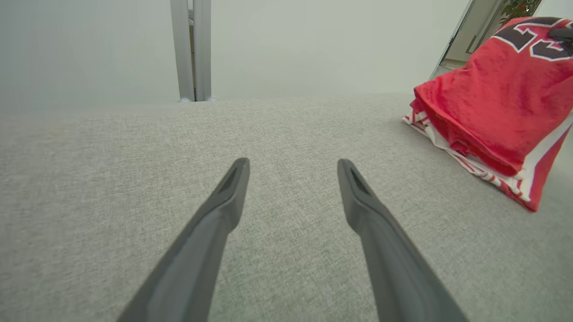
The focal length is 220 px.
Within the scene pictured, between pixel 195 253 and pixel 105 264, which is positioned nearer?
pixel 195 253

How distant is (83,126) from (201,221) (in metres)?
0.203

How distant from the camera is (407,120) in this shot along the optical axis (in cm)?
32.2

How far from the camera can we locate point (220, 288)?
106mm

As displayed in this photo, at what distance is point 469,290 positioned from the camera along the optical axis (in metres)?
0.131

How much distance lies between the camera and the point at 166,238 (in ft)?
0.393

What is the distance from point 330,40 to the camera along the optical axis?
65.4 centimetres

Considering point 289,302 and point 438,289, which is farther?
point 289,302

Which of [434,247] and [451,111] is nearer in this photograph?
[434,247]

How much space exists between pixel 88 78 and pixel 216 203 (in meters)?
0.555

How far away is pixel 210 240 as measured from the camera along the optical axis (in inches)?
2.61

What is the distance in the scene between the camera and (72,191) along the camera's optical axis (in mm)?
133

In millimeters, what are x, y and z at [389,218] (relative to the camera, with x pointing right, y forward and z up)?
(34, 73, -22)

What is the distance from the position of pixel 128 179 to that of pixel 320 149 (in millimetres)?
162

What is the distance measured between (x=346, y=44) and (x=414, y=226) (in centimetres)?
67.2

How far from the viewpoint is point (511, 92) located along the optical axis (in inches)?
9.76

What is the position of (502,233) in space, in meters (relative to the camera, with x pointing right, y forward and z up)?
(0.183, 0.176, -0.068)

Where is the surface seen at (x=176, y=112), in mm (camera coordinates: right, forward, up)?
(-123, 243, 45)

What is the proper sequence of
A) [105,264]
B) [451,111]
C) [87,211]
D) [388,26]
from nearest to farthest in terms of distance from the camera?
1. [105,264]
2. [87,211]
3. [451,111]
4. [388,26]

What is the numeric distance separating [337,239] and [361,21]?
0.729 meters

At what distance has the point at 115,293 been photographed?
0.313 feet

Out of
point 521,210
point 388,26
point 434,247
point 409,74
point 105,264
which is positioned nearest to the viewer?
point 105,264

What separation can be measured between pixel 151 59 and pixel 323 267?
54.3 centimetres
